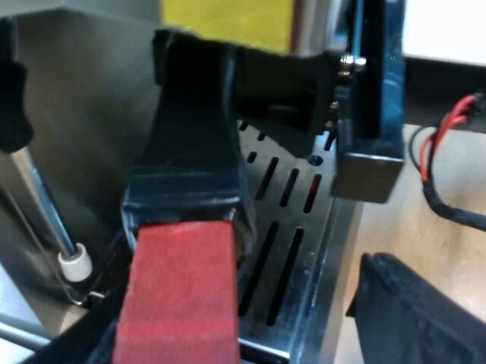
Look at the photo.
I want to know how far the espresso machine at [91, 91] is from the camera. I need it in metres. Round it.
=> 0.20 m
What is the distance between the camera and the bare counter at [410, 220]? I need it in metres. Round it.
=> 0.35 m
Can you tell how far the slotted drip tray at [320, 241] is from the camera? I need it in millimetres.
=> 265 mm
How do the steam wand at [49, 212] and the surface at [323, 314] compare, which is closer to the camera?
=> The steam wand at [49, 212]
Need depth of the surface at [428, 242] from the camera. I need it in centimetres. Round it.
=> 34 cm
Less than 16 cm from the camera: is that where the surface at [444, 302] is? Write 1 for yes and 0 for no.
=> 1
